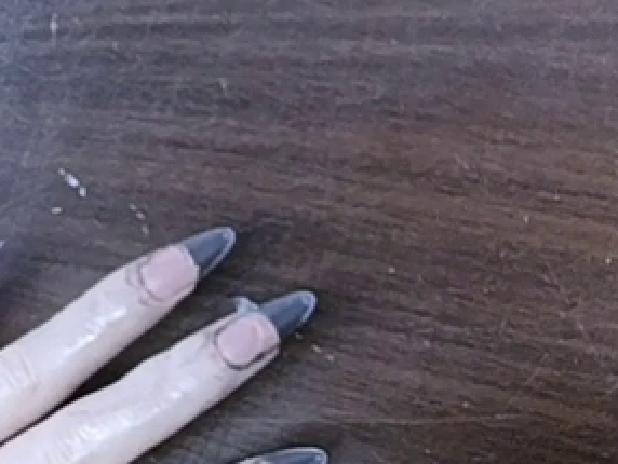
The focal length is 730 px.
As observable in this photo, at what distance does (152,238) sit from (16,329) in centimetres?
4.5

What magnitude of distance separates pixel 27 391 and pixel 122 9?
0.111 metres

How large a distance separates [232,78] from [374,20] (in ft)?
0.126

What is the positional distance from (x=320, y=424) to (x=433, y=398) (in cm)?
2.4

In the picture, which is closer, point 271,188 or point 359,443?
point 359,443

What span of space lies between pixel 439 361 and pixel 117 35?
0.123 meters

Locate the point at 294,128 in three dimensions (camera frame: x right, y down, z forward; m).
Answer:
(-0.003, -0.024, 0.171)

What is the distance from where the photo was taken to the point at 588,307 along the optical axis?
142 millimetres

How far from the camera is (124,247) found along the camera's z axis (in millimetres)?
176

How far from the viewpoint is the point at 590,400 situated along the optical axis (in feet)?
0.450

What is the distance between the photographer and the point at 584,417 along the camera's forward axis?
0.137 meters

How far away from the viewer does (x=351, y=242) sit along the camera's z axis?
0.160 metres

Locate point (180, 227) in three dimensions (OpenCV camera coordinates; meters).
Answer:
(-0.030, -0.001, 0.173)

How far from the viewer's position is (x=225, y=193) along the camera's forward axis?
17.2 centimetres

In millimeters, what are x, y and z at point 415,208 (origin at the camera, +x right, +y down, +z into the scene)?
(23, -5, 158)

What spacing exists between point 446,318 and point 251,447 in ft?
0.164

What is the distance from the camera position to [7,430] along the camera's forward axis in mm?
148

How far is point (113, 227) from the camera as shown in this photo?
0.178m

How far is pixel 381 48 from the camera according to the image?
171mm

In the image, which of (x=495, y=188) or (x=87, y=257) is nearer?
(x=495, y=188)

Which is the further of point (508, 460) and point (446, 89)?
point (446, 89)
